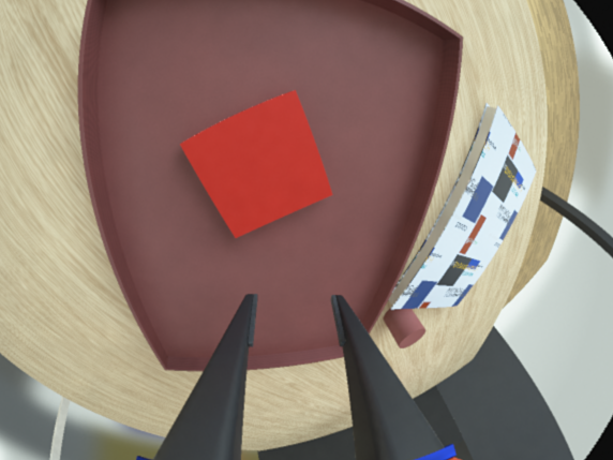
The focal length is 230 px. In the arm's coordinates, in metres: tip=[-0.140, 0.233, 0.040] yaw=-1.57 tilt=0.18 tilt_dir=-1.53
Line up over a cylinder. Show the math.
Cylinder: pixel (404, 326)
Going straight down, the gripper lands at: (284, 263)
Gap right in the picture ≈ 0.113 m
Gap up in the picture ≈ -0.074 m
Picture right, in the arm's axes = (cos(yaw), sin(yaw)) = (cos(-1.57), sin(-1.57)) = (0.001, -1.000)
Picture up, in the arm's axes = (-sin(yaw), cos(yaw)) = (1.000, 0.001)
Move = gap right × picture right + gap up × picture up = 0.113 × (0.001, -1.000) + (-0.074) × (1.000, 0.001) = (-0.074, -0.113) m
Target = tip + move = (-0.140, 0.233) + (-0.074, -0.113) = (-0.214, 0.120) m
Length of the move = √((-0.074)² + (-0.113)²) = 0.135 m
Lined up already (within 0.02 m)? 0.135 ≥ 0.02, so no
